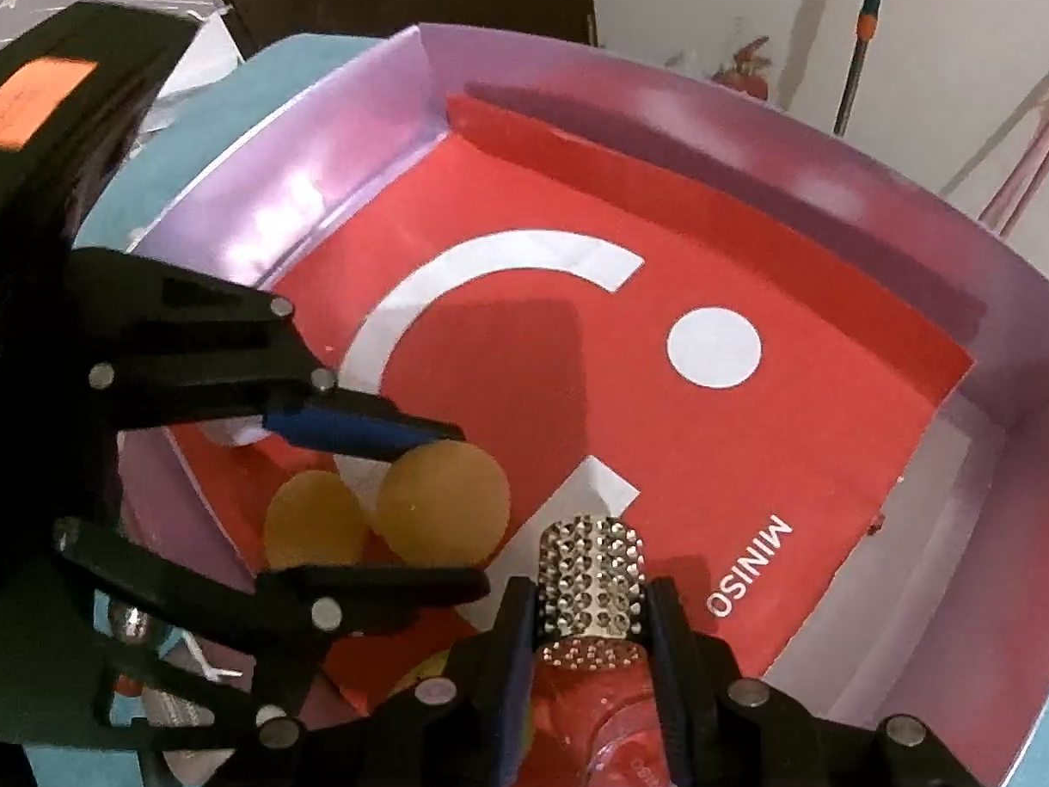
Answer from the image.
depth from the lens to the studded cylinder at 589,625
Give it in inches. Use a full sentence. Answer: In camera coordinates, the studded cylinder at 589,625 has a depth of 4.2 in.
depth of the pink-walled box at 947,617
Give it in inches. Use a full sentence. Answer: In camera coordinates, the pink-walled box at 947,617 has a depth of 5.1 in.
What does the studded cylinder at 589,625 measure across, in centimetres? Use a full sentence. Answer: To grasp the studded cylinder at 589,625, the gripper must open about 2.3 cm.
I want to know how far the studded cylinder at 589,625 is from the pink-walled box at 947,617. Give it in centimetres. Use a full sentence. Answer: The 3D distance between the studded cylinder at 589,625 and the pink-walled box at 947,617 comes to 11.3 cm.
